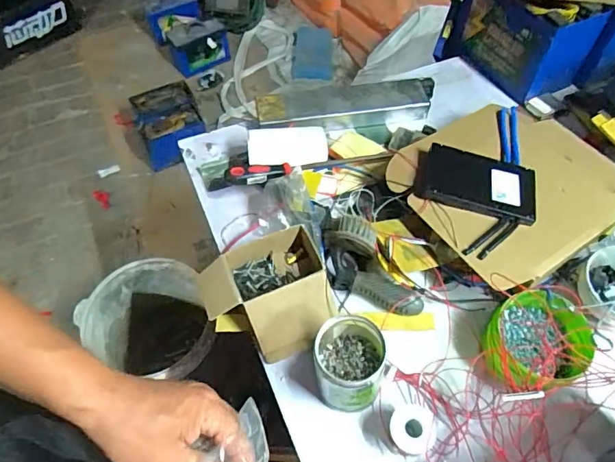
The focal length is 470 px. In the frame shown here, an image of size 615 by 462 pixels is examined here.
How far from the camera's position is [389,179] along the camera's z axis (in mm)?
720

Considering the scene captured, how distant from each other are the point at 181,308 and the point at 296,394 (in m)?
0.79

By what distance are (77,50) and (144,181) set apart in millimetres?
919

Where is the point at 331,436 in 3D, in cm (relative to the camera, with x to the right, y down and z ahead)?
(3.1, 26.4, 60.4)

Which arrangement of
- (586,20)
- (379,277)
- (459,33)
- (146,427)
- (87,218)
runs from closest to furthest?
(146,427), (379,277), (586,20), (459,33), (87,218)

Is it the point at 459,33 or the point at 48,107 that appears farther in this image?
the point at 48,107

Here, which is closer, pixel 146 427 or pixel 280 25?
pixel 146 427

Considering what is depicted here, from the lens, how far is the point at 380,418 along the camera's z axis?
0.60 m

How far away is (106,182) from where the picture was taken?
1771 millimetres

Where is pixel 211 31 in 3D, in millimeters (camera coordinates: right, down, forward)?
(-401, -838, 1977)

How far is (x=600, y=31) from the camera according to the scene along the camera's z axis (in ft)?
2.75

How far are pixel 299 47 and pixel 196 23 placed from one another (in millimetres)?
446

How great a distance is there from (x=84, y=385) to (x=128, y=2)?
2507 millimetres

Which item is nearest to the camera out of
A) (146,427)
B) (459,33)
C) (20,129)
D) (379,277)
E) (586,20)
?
(146,427)

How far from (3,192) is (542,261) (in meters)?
1.85

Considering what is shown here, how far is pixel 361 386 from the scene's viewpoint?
0.53 meters

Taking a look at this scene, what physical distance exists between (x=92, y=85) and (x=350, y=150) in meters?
1.82

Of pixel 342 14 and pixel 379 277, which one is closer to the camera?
pixel 379 277

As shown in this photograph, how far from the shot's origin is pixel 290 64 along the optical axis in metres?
2.07

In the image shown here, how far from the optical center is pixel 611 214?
0.69 metres

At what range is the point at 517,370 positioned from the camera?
0.56m

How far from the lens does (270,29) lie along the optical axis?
7.000ft

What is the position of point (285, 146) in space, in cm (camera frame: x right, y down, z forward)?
(-3.8, -14.6, 81.4)
